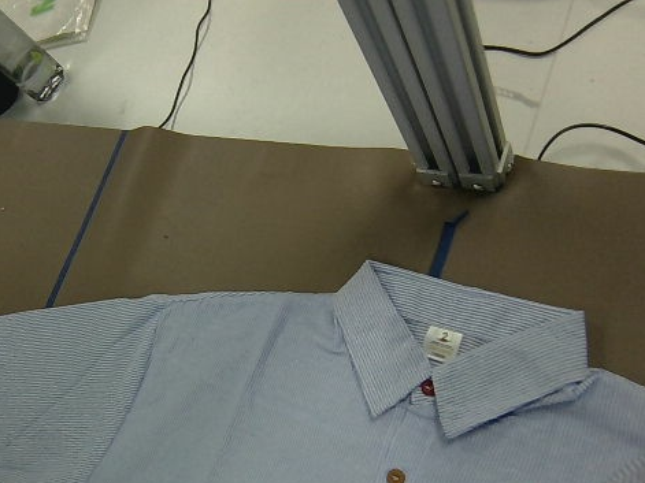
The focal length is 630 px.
object width the collar located at <532, 353>:
10.5 cm
length (the collar located at <532, 353>):
16.3 cm
the collar located at <532, 353> distance to camera:
43.1 cm
